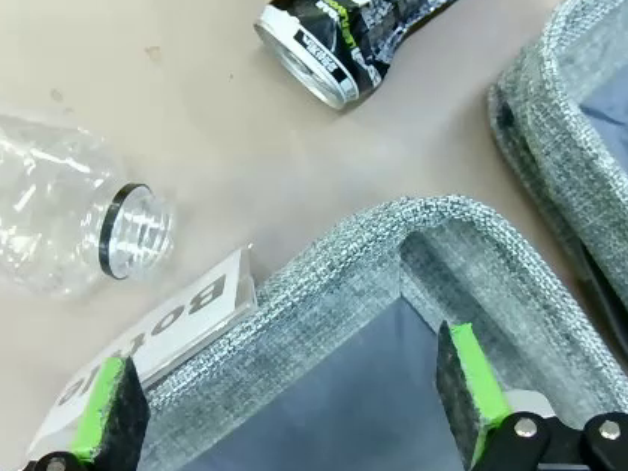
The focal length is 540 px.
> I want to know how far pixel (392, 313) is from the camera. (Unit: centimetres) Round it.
approx. 24 cm
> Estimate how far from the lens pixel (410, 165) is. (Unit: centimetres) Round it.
approx. 25 cm
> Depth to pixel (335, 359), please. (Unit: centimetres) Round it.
approx. 24 cm
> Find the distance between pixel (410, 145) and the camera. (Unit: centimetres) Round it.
approx. 25 cm
